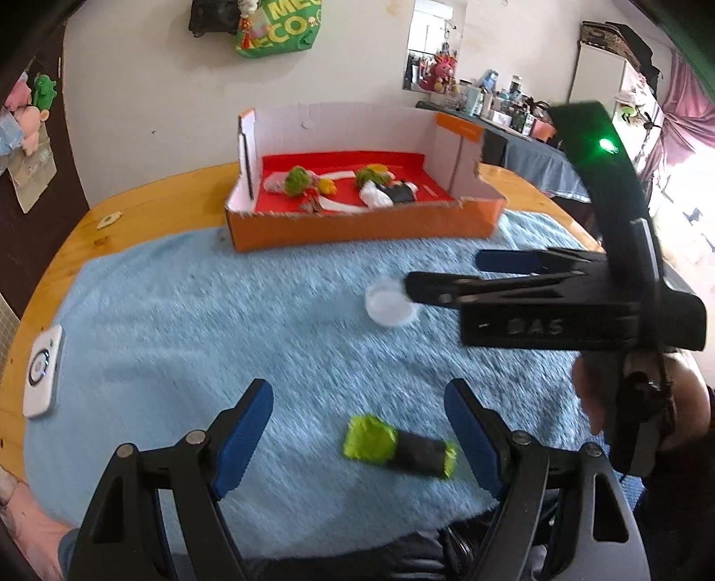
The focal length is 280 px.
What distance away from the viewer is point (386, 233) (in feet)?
0.82

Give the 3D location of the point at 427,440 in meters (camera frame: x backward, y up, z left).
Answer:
(-0.135, -0.071, -0.038)

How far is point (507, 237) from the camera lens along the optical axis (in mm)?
287

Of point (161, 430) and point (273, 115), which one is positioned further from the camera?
point (273, 115)

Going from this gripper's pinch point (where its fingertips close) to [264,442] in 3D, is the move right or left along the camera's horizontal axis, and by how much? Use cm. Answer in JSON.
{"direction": "left", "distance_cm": 5.2}

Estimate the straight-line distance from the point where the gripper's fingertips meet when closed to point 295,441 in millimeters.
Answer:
52

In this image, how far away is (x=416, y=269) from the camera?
237mm

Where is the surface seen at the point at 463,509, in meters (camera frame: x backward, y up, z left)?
(-0.115, -0.111, -0.058)

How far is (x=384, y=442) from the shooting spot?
13.3 centimetres

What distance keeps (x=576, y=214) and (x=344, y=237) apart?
1.62m

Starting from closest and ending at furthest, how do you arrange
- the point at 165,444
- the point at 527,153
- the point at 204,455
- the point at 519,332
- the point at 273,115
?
the point at 204,455 < the point at 519,332 < the point at 165,444 < the point at 273,115 < the point at 527,153

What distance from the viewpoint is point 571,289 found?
82mm

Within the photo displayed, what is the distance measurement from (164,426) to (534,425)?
0.795ft

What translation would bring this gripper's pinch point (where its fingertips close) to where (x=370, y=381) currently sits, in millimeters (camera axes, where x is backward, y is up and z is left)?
(-36, -10, -8)

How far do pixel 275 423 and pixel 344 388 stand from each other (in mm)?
47

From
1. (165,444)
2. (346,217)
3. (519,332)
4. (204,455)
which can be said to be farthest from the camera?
(346,217)

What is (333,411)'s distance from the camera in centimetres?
15.2

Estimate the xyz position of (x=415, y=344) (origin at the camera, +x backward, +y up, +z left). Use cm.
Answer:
(-18.7, -2.4, -4.0)

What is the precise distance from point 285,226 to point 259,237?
0.092 feet

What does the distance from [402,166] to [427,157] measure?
46mm

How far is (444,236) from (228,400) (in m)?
0.25

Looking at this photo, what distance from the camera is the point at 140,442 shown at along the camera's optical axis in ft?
0.39

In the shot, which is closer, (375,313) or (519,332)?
(519,332)

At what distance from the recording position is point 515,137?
79.9 cm

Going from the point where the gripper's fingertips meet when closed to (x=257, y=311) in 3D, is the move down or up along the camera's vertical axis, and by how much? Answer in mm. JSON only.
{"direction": "up", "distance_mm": 34}

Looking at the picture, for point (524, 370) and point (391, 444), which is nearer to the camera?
point (391, 444)

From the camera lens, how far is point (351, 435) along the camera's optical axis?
135 mm
